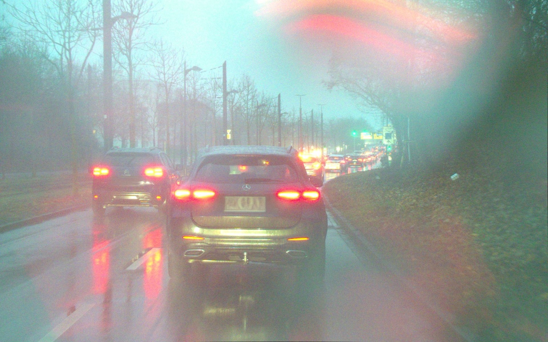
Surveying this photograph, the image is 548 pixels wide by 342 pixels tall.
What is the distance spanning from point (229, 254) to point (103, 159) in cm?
1265

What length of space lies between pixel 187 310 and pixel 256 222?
118 cm

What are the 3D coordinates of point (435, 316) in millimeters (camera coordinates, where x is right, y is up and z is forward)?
(1528, -1380, 9136)

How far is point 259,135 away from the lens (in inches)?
413

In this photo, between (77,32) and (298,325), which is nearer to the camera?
(298,325)

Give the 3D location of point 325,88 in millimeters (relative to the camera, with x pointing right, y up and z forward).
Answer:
(569, 842, 10524)

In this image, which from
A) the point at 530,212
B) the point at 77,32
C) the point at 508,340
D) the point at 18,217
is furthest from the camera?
the point at 77,32

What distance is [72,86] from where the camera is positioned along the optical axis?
29706 mm

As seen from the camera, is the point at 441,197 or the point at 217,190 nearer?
the point at 217,190

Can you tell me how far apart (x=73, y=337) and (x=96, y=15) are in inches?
907

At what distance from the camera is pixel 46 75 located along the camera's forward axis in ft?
200

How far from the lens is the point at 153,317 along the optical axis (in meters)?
10.4

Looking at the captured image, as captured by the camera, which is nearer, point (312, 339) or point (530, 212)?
point (312, 339)

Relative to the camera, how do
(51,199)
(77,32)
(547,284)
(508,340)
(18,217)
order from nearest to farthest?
(508,340), (547,284), (18,217), (51,199), (77,32)

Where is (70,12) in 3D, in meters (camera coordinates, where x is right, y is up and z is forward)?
(-6.29, 4.80, 30.41)

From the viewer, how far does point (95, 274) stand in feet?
33.7

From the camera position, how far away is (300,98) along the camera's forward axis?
10474mm

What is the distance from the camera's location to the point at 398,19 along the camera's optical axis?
27.2 meters

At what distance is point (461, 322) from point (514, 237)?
4452mm

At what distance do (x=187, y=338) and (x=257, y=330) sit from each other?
2.48 feet

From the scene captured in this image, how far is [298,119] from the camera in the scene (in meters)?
10.5

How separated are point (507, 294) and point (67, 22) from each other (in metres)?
23.9

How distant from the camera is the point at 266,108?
10.5 metres
